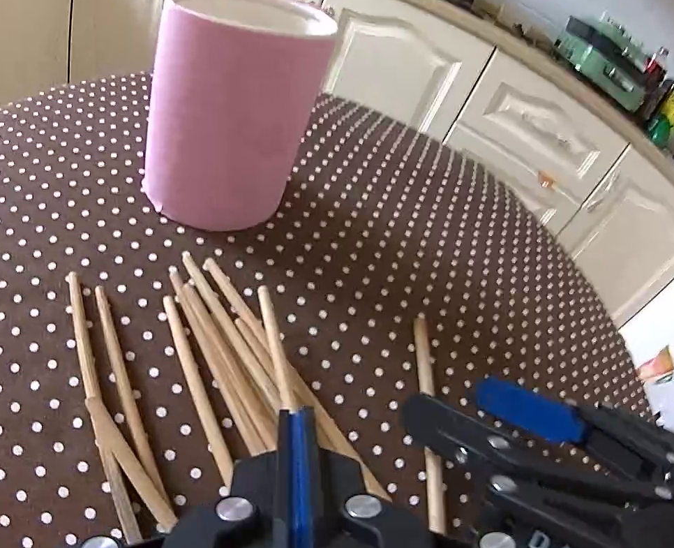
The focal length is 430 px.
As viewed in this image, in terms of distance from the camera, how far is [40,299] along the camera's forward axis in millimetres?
152

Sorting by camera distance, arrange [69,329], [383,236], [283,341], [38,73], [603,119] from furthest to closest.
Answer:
[38,73]
[603,119]
[383,236]
[283,341]
[69,329]

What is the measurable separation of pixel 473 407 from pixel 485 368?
2.8 cm

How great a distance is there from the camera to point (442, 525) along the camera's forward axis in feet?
0.49

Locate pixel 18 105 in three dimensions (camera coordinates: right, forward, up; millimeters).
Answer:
(-223, 230, 130)

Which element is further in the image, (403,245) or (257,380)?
(403,245)

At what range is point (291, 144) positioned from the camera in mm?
212

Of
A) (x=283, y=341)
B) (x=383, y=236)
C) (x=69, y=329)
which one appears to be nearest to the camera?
(x=69, y=329)

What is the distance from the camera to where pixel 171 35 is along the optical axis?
0.16m

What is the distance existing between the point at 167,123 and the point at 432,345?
0.573 ft

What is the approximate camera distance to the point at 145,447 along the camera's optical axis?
0.13m

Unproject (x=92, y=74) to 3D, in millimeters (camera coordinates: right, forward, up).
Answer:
(-810, 1190, 714)

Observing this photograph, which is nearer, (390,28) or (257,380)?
(257,380)

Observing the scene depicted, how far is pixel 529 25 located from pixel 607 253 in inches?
31.65

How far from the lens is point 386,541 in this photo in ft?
0.22

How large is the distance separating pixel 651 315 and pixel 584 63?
0.78 meters

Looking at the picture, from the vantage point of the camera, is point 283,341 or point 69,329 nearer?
point 69,329

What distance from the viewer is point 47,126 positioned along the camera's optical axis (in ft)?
0.74

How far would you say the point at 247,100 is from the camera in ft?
0.59

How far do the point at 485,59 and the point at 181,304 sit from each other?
98.5cm

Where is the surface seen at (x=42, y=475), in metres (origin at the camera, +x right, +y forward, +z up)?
(-0.101, 0.110, -0.068)

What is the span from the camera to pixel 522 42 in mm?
856

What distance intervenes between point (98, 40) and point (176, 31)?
135.2cm
